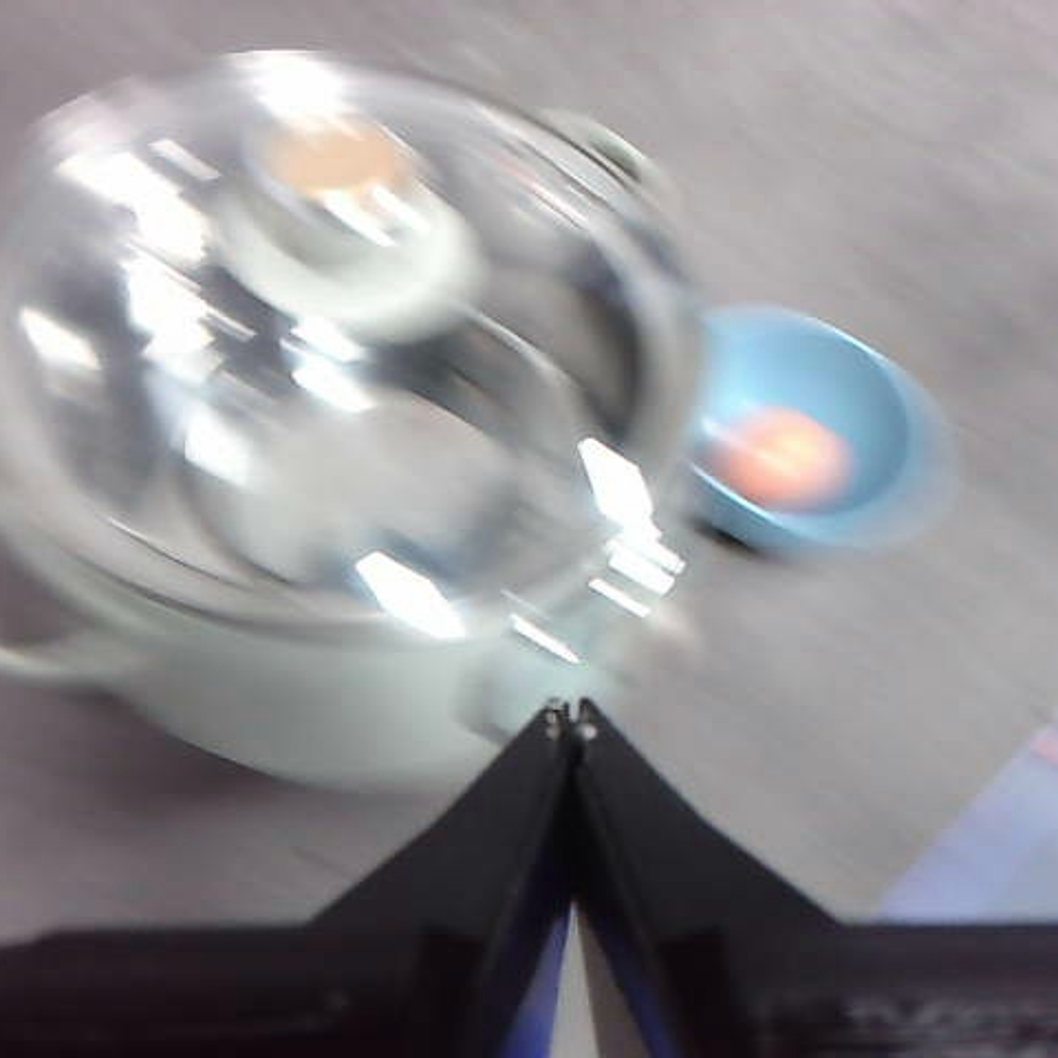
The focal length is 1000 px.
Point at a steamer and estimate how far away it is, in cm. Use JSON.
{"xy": [292, 532], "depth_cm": 37.4}
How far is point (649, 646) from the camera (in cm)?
43.7
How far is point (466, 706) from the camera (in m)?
0.336
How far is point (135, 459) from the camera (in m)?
0.332
